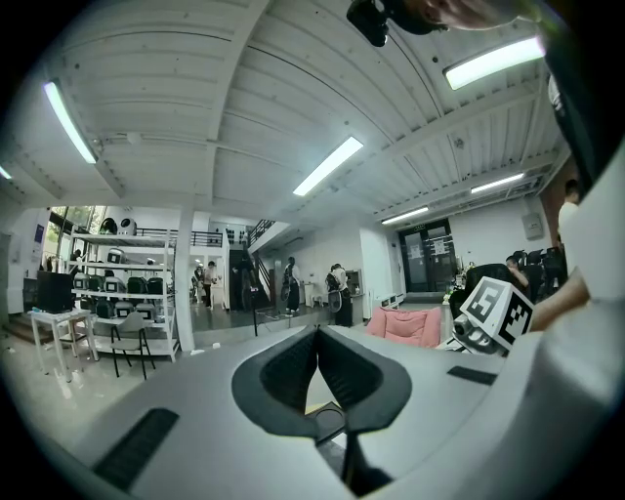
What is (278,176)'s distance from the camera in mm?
2301

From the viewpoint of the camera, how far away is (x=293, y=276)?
401.5 cm

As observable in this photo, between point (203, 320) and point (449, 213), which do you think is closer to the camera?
point (203, 320)

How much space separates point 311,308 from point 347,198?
10.463 feet

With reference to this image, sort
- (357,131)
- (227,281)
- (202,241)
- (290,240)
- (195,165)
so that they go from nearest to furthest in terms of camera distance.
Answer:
(357,131), (195,165), (227,281), (290,240), (202,241)

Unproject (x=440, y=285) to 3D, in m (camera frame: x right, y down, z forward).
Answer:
(4.203, 1.159, 4.062)

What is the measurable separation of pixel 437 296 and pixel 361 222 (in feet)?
12.23

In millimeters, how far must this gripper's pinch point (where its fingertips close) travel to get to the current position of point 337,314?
3543

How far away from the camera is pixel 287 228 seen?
13.575 feet

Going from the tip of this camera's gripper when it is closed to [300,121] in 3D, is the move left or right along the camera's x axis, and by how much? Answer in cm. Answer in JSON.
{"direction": "left", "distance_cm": 18.8}

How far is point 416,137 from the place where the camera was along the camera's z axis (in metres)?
1.40

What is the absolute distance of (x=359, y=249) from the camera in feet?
12.21

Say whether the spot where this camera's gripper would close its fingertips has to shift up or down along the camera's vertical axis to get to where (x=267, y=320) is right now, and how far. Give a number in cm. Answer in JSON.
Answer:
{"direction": "down", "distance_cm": 155.3}

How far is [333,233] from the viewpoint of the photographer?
432.9cm

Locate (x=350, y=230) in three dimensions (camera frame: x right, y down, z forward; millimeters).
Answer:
(921, -555, 3940)

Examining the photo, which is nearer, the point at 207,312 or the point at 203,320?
the point at 203,320

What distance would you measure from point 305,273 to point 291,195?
2938mm

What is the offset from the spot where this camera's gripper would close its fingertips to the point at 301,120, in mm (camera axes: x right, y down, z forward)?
(-176, -1523, 1227)

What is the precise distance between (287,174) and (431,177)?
276.3cm

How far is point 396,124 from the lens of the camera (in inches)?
53.05

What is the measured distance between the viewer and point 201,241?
6348 millimetres

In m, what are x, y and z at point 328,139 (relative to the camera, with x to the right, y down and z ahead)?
(0.158, -1.438, 1.624)

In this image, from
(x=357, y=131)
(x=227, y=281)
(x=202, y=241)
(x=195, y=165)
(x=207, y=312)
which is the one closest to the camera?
(x=357, y=131)

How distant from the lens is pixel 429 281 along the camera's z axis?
4379 millimetres

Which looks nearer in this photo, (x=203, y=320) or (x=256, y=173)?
(x=256, y=173)

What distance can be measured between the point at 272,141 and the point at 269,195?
136.0cm

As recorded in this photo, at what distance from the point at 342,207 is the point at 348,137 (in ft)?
8.04
